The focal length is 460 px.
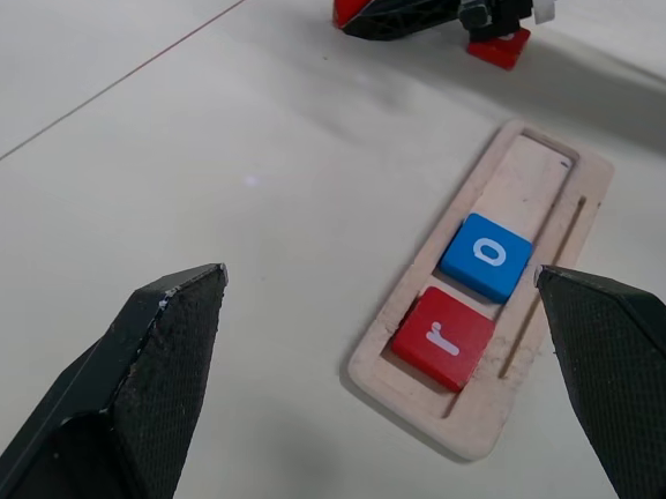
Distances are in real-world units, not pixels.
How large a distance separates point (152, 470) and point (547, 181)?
20.4cm

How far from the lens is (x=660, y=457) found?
0.062 m

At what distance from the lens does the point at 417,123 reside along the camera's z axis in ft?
0.740

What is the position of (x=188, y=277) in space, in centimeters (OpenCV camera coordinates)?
(-2.7, 0.5, 8.6)

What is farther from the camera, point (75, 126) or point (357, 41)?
point (357, 41)

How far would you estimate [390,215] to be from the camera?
19.6cm

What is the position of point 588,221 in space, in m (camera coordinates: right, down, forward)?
(0.115, -0.013, 0.202)

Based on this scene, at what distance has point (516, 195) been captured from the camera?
0.207 meters

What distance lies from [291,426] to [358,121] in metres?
0.145

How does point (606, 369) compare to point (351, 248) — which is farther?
point (351, 248)

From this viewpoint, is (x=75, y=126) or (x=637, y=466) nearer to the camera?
(x=637, y=466)

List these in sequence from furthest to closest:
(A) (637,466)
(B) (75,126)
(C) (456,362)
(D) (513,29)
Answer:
1. (D) (513,29)
2. (B) (75,126)
3. (C) (456,362)
4. (A) (637,466)

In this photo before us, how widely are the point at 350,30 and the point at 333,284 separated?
163 millimetres

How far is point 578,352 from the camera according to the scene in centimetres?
8.4

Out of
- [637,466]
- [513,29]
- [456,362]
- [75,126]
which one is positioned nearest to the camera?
[637,466]

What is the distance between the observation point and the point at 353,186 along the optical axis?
203mm

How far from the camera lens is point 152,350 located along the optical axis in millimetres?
67

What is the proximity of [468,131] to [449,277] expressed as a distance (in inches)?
3.28

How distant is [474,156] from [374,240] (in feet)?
0.237

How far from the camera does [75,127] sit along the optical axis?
20.3 centimetres

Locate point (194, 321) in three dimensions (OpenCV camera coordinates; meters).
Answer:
(-0.025, 0.013, 0.084)

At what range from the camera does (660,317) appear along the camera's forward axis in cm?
6.9

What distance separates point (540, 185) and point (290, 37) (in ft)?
0.509
